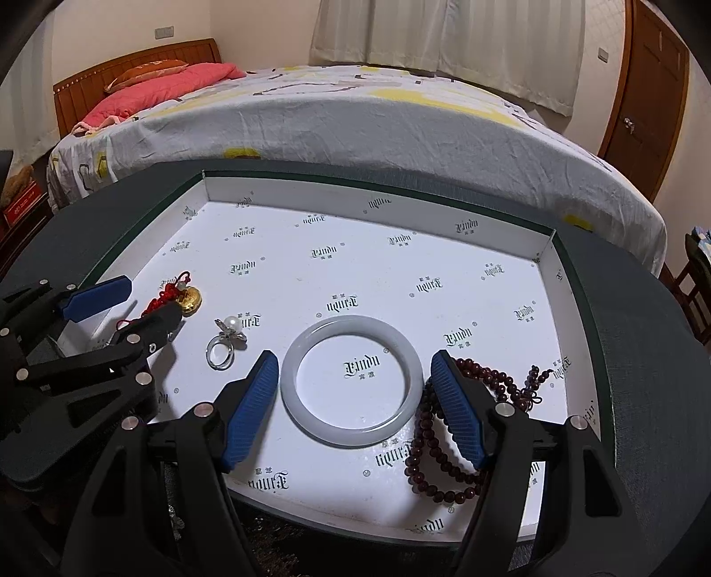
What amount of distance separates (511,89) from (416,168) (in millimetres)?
1490

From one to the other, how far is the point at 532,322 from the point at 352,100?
36.6 cm

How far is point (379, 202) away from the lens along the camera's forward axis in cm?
21.1

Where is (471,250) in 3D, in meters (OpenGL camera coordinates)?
(0.093, 0.029, -0.206)

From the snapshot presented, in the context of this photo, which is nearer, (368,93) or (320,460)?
(320,460)

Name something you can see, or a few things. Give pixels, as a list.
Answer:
- jade bangle (351, 390)

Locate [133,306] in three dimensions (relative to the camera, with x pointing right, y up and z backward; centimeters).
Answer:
(-16.4, -1.5, -15.3)

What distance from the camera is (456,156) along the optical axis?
0.334 meters

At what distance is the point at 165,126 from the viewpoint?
0.405 m

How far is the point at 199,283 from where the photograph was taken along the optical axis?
17.2 cm

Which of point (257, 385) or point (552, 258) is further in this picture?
point (552, 258)

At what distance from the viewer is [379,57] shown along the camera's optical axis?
1.193 metres

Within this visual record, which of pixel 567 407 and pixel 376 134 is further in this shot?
pixel 376 134

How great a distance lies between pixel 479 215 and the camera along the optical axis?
19.5 centimetres

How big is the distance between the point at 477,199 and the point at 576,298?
0.692 ft

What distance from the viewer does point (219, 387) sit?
124 mm

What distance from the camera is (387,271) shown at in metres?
0.186
